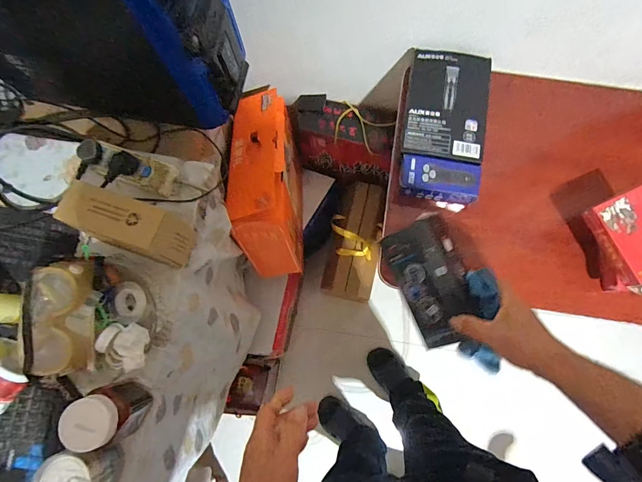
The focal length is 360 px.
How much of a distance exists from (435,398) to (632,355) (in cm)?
103.3

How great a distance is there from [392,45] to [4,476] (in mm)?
1170

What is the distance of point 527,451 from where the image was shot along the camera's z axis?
1259 mm

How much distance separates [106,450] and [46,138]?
0.547m

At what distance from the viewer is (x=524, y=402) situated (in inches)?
50.61

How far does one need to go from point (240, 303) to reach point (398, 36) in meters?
0.805

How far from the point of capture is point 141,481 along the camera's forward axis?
22.75 inches

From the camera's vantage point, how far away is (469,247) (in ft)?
2.409

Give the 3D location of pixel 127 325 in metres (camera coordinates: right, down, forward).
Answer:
(-0.306, 0.134, 0.574)

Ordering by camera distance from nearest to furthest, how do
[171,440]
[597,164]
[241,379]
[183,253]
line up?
[183,253], [171,440], [597,164], [241,379]

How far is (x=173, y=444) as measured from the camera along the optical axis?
67.4cm

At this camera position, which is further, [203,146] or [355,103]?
[355,103]

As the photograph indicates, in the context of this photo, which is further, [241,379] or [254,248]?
[241,379]

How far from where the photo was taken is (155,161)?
0.619 m

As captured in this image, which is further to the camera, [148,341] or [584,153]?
[584,153]

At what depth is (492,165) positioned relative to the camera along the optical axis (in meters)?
0.806

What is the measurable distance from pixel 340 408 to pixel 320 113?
106.2 centimetres

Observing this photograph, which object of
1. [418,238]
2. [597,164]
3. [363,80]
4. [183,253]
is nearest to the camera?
[418,238]

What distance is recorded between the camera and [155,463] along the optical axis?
2.010 ft

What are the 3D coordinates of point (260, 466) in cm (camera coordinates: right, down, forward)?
(-6.0, 22.7, 35.6)

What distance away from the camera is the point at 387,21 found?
92.4 cm

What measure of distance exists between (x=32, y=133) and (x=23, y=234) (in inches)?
7.46

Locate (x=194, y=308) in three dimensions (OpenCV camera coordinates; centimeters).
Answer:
(-22.9, 12.3, 65.3)
